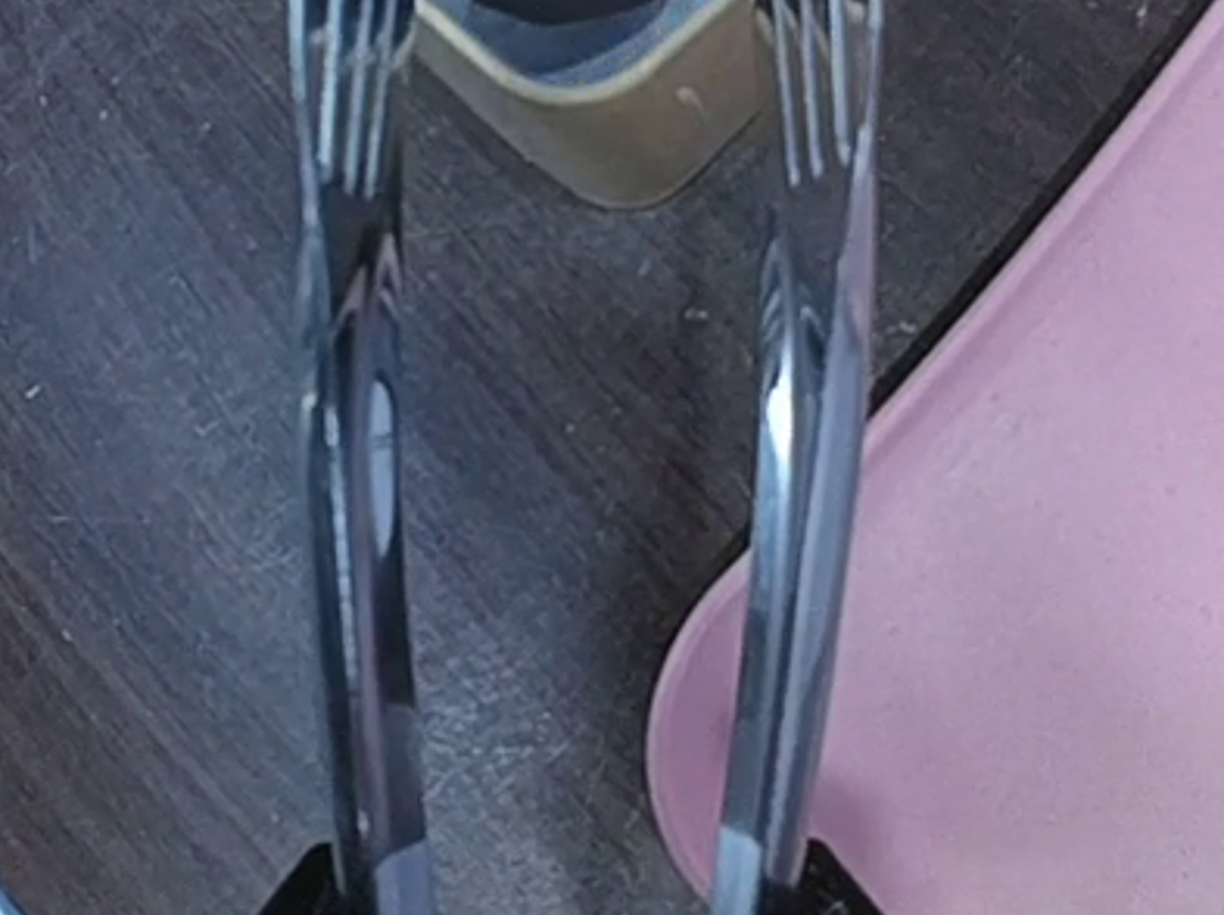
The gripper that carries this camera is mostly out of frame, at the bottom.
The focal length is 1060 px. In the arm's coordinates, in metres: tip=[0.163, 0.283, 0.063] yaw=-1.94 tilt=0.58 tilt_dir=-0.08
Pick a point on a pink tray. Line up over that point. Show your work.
Pink tray: pixel (1175, 776)
Spot straight below the gripper: (635, 754)
Gap right in the image ≈ 0.080 m
Gap up in the image ≈ -0.008 m
Image right, in the arm's axes = (cos(yaw), sin(yaw)) = (cos(-1.94), sin(-1.94)) = (-0.361, -0.933)
Image up, in the arm's axes = (-sin(yaw), cos(yaw)) = (0.933, -0.361)
Move = gap right * image right + gap up * image up = 0.080 * (-0.361, -0.933) + (-0.008) * (0.933, -0.361) = (-0.036, -0.072) m
Target = tip + move = (0.163, 0.283) + (-0.036, -0.072) = (0.127, 0.211) m
Length of the move = sqrt((-0.036)^2 + (-0.072)^2) = 0.080 m
Lined up to begin with (within 0.02 m)? 0.080 >= 0.02, so no
